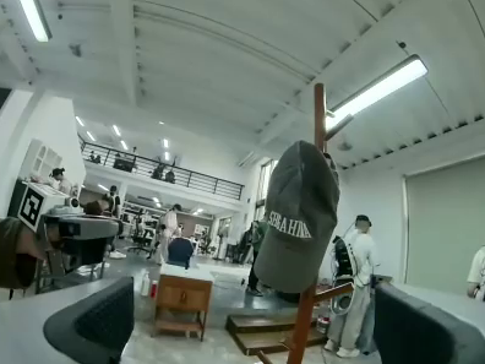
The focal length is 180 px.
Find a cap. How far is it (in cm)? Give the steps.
Position in the image: (301, 200)
Edge pixels: (266, 211), (336, 223)
Size in the image = √((336 − 266)² + (223 − 211)²) = 71 px
Actual size ≈ 13.5 cm
Distance from the camera = focal length × actual size ÷ size in the image = 180 × 13.5 ÷ 71 = 34.2 cm
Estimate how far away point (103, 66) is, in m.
1.73
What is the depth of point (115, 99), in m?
2.11
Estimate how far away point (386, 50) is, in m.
1.12
